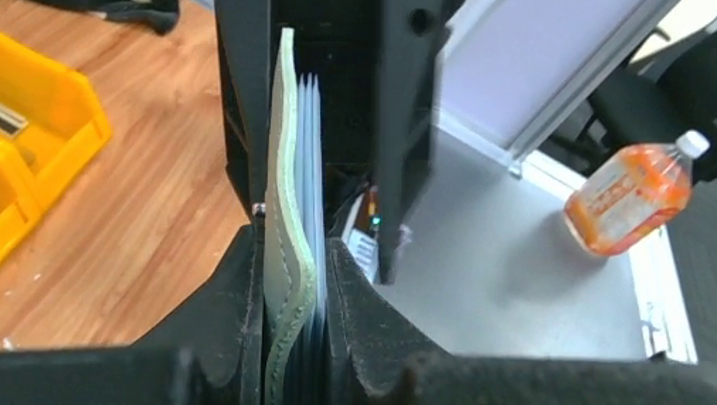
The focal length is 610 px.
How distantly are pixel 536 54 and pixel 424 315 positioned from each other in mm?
417

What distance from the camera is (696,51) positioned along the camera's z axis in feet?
8.365

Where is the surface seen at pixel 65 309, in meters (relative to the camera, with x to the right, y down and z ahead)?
(-0.239, 0.088, 0.485)

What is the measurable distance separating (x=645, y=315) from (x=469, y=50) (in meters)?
0.434

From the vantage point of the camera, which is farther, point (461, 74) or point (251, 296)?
point (461, 74)

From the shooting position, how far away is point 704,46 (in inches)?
99.69

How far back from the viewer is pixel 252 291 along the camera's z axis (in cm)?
10.1

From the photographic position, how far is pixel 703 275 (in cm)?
268.8

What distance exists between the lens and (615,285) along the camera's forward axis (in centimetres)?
88.7

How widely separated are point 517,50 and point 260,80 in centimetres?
75.2

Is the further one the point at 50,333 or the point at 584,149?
the point at 584,149

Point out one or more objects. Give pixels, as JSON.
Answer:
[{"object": "card holder", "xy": [292, 157]}]

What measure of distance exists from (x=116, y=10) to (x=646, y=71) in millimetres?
2489

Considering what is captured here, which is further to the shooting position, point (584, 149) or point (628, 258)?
point (584, 149)

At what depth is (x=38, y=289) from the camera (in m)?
0.483

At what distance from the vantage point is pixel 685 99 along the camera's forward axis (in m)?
2.510

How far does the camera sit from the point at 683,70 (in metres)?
2.555

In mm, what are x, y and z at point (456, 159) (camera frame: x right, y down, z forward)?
(139, -63, 895)
